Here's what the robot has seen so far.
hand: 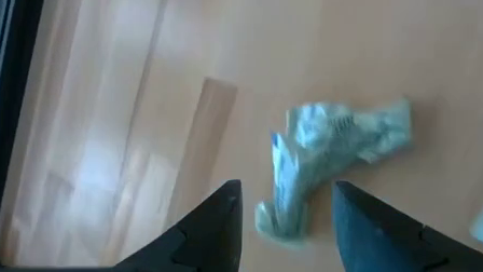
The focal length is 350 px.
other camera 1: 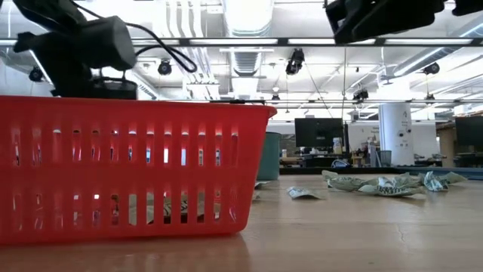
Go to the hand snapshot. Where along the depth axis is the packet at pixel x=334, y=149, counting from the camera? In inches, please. 5.6 inches.
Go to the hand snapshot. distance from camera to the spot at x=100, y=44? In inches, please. 9.5 inches.
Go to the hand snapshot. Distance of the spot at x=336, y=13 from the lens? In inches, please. 5.8 inches.
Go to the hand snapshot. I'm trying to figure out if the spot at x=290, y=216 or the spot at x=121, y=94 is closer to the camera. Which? The spot at x=290, y=216.
